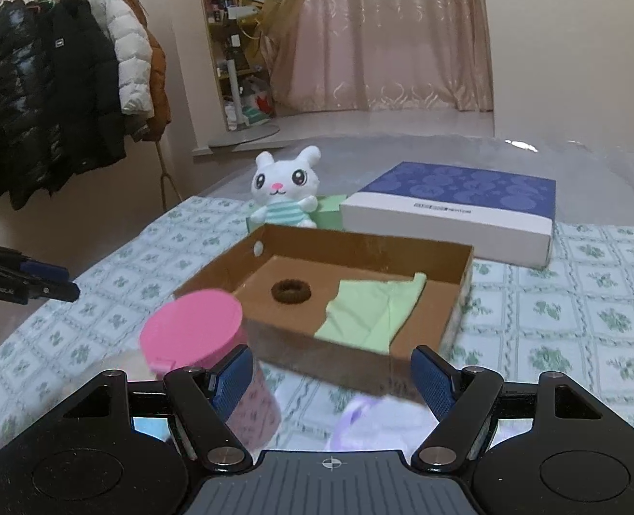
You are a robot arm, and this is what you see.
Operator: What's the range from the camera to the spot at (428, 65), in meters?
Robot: Approx. 1.785 m
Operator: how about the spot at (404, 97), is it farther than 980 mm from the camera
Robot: Yep
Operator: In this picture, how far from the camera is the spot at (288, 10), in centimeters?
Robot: Approx. 146.5 cm
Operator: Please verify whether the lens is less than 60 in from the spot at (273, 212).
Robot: Yep
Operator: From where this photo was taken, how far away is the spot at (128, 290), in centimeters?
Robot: Approx. 59.5 cm
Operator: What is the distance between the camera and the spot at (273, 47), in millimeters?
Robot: Approx. 2061 mm
